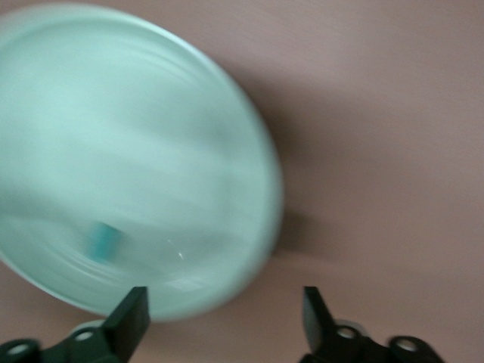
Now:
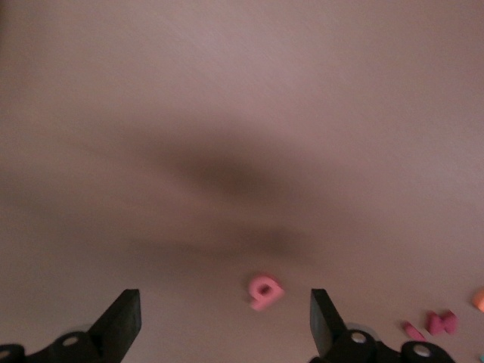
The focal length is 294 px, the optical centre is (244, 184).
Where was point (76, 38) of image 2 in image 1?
[332, 226]
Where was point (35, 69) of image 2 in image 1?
[288, 253]
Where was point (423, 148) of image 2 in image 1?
out of view
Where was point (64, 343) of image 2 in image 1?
on the gripper
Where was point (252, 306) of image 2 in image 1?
out of view
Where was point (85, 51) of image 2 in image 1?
[339, 235]
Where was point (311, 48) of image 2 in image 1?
out of view
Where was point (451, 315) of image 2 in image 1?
out of view
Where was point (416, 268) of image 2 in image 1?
out of view
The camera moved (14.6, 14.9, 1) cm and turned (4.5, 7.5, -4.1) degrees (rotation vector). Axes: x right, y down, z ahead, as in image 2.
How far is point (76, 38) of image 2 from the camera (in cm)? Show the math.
Same point in image 1: (332, 226)
Lens distortion: small
With the camera's turn undone = (332, 226) rotated by (-4.5, -7.5, 4.1) degrees = (288, 253)
Parallax in y = 253 - 38 = 215 px
Pixels from centre = 253 - 184 = 69 px
Depth = (focal length · move down - pixels from centre · move ahead) / parallax = (294 · 14.9 - 69 · 1) / 215 = (4380.6 - 69) / 215 = 4311.6 / 215 = 20.1 cm
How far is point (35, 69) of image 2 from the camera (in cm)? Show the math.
Same point in image 1: (288, 253)
Lens distortion: small
With the camera's turn undone = (288, 253) rotated by (-4.5, -7.5, 4.1) degrees = (244, 279)
Parallax in y = 279 - 69 = 210 px
Pixels from centre = 279 - 184 = 95 px
Depth = (focal length · move down - pixels from centre · move ahead) / parallax = (294 · 14.9 - 95 · 1) / 210 = (4380.6 - 95) / 210 = 4285.6 / 210 = 20.4 cm
